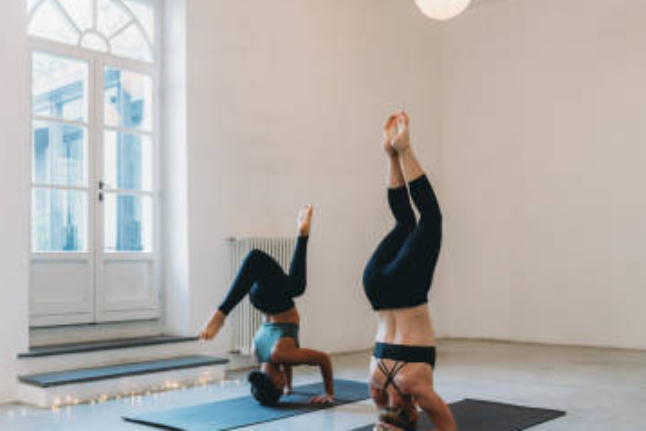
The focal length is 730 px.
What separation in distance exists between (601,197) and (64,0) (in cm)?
556

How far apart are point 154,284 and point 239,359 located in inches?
39.0

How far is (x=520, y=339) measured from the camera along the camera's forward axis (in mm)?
8270

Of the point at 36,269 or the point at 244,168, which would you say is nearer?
the point at 36,269

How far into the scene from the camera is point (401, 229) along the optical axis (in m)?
3.57

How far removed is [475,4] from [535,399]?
5.32 metres

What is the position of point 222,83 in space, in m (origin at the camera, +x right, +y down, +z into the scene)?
(-0.87, -1.14, 6.36)

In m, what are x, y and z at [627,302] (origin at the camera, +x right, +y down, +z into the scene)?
(3.07, 0.88, 7.56)

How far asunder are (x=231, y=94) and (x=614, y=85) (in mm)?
4020

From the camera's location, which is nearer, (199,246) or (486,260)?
(199,246)

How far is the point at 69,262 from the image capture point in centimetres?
548

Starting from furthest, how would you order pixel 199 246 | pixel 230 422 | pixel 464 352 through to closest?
pixel 464 352 → pixel 199 246 → pixel 230 422

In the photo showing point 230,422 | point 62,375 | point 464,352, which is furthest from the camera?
point 464,352

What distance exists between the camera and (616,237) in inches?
302

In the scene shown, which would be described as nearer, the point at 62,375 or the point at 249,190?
the point at 62,375

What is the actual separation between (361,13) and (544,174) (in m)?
2.65

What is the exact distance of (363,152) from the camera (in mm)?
7796

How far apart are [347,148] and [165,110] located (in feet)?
6.91

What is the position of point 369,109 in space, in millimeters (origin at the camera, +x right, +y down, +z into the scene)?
(484, -1131, 7886)

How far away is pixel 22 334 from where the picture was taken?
15.8 feet

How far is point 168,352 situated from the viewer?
567 cm

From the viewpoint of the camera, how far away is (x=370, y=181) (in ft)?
25.8

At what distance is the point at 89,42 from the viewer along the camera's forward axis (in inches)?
227
